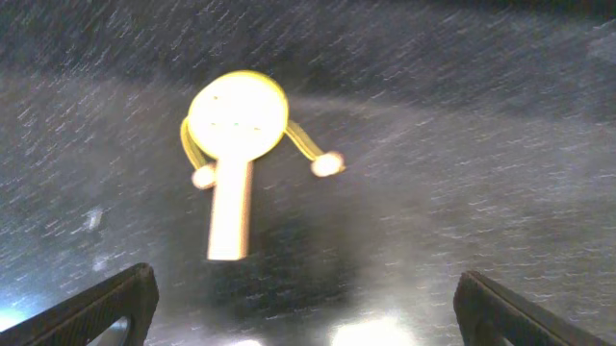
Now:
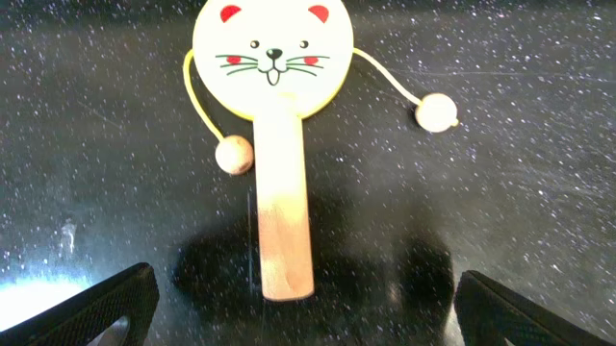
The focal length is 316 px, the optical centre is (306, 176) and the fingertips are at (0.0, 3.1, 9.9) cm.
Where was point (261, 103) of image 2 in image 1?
[225, 149]
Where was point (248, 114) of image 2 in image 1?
[215, 156]
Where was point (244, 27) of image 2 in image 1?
[222, 107]
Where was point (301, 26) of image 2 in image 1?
[255, 111]
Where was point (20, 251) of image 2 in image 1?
[57, 225]
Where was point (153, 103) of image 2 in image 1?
[159, 143]
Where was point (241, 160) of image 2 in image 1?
[207, 181]
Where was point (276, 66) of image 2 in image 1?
[237, 130]
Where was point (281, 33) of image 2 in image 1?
[243, 113]
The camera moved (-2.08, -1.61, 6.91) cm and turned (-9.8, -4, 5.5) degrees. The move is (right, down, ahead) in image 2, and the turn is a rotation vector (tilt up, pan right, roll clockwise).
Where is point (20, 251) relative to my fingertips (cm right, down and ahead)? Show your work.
Match in image 1: (57, 225)
Lens distortion: small
Corrected for the turn = (57, 225) rotated by (9.8, 4, -5.5) degrees = (98, 191)
Parallax in x = 98 - 20 = 78 px
Pixels from centre = 98 - 306 = -208 px
Depth = (focal length · move right - pixels from centre · move ahead) / parallax = (316 · (-2.08) - (-208) · 6.91) / 78 = (-657.28 - (-1437.28)) / 78 = 780 / 78 = 10.0 cm
Right of the camera = (x - centre x) · depth / focal length = (20 - 306) · 10.0 / 316 = -9.1 cm
Down from the camera = (y - centre y) · depth / focal length = (251 - 176) · 10.0 / 316 = 2.4 cm
Offset = (right, down, depth) - fingertips = (-9.1, 2.4, 10.0) - (0.0, 3.1, 9.9) = (-9.1, -0.7, 0.1) cm
Between the fingers? no
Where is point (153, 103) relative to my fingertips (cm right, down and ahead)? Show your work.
Match in image 1: (159, 143)
Lens distortion: small
Corrected for the turn = (159, 143) rotated by (9.8, 4, -5.5) degrees = (176, 102)
Parallax in x = 176 - 153 = 23 px
Pixels from centre = 176 - 306 = -130 px
Depth = (focal length · move right - pixels from centre · move ahead) / parallax = (316 · (-2.08) - (-130) · 6.91) / 23 = (-657.28 - (-898.3)) / 23 = 241.02 / 23 = 10.5 cm
Right of the camera = (x - centre x) · depth / focal length = (153 - 306) · 10.5 / 316 = -5.1 cm
Down from the camera = (y - centre y) · depth / focal length = (103 - 176) · 10.5 / 316 = -2.4 cm
Offset = (right, down, depth) - fingertips = (-5.1, -2.4, 10.5) - (0.0, 3.1, 9.9) = (-5.1, -5.5, 0.6) cm
Between the fingers? no
